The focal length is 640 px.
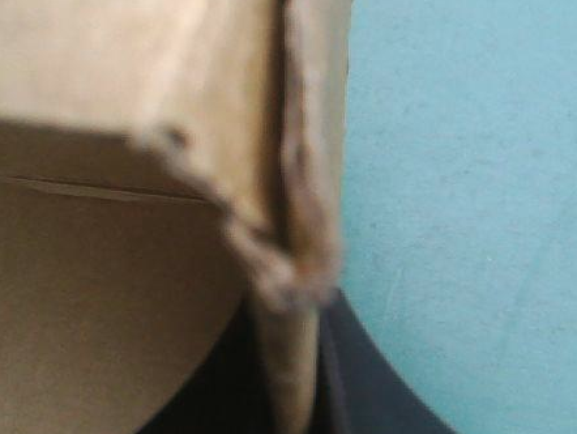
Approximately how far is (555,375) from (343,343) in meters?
0.155

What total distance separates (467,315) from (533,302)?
0.023 m

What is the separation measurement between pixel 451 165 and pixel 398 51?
1.94 inches

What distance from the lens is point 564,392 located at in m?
0.225

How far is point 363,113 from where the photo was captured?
24.4cm

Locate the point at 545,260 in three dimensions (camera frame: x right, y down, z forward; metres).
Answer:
(0.091, 0.015, 0.233)

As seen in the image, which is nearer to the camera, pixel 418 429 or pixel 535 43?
pixel 418 429

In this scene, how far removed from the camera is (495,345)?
22.8cm

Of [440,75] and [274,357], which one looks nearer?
[274,357]

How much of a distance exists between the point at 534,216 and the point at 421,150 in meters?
0.047

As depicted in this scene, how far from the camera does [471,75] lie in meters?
0.245

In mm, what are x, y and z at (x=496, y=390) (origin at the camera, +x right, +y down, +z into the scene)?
(70, 58, 225)

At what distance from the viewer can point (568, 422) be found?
22.3cm

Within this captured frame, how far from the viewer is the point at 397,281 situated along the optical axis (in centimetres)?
23.3

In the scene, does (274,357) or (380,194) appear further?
(380,194)

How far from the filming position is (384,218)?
9.33 inches

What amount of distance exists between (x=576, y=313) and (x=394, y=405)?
0.557 ft

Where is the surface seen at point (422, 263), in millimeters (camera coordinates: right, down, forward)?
(48, 16, 233)

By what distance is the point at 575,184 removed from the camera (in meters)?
0.237

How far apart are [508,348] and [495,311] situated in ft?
0.042

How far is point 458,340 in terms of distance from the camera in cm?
22.8
